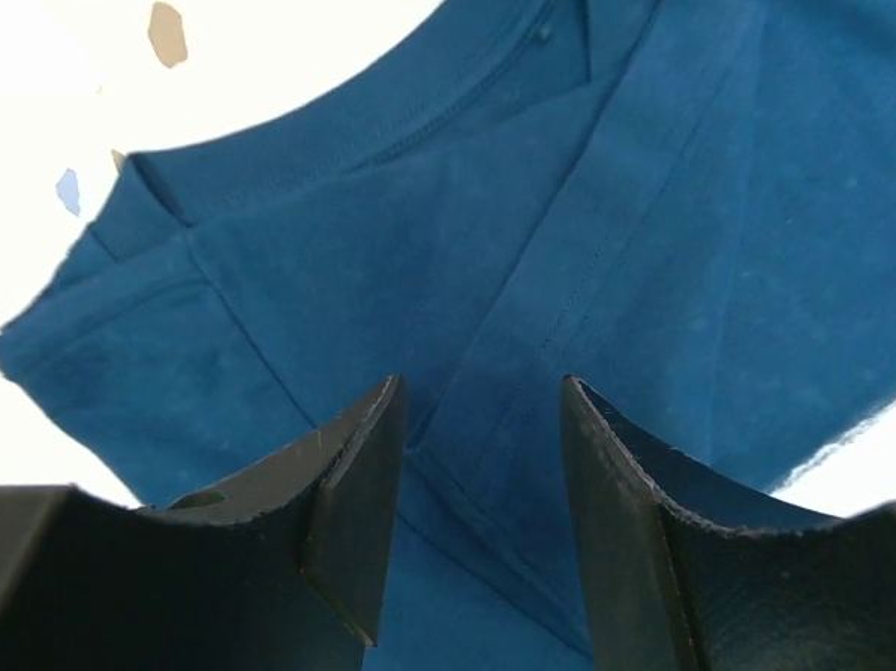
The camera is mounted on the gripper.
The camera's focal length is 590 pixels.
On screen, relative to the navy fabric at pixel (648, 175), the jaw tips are lower.
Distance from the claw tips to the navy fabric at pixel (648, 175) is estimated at 8.0 centimeters.
